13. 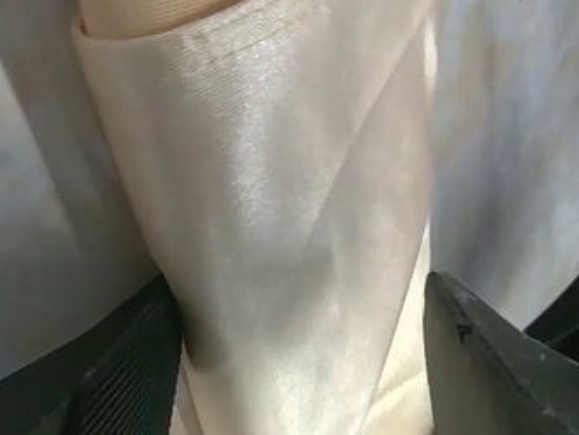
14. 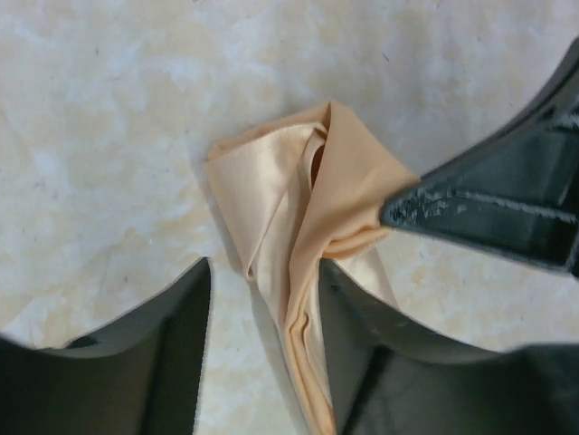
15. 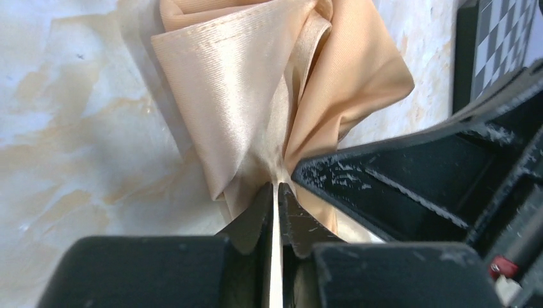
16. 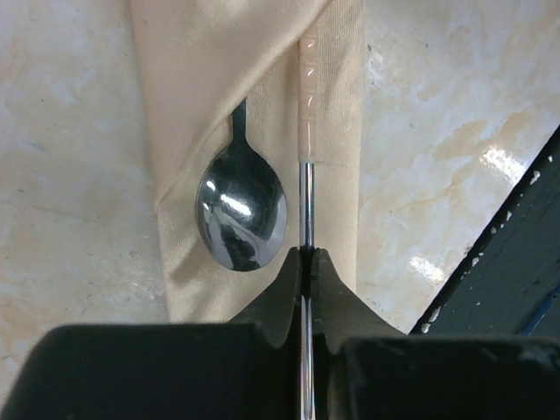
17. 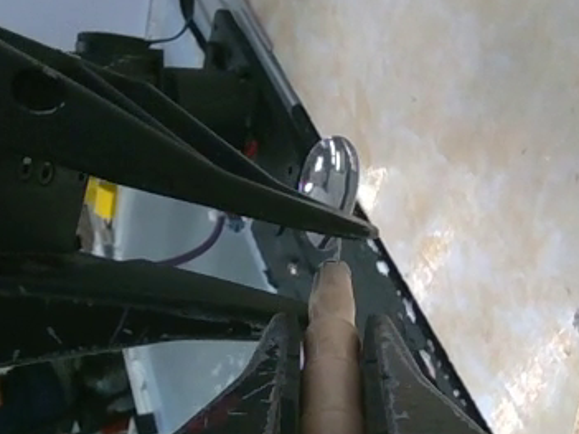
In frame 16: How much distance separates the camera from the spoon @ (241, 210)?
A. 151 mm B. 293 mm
A
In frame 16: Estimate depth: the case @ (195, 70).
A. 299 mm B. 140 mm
B
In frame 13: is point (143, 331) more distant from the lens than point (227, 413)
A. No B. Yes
A
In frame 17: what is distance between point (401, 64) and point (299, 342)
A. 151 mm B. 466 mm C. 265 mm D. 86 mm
C
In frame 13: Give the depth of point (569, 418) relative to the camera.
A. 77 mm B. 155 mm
A
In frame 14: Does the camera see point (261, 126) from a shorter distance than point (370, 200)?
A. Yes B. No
B
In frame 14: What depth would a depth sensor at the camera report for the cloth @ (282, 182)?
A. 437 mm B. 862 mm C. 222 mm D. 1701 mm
C
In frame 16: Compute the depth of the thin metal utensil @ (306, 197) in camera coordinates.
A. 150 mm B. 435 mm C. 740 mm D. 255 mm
A
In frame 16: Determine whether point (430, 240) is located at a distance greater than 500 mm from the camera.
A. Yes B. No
B
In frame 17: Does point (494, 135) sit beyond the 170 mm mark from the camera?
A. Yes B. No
A
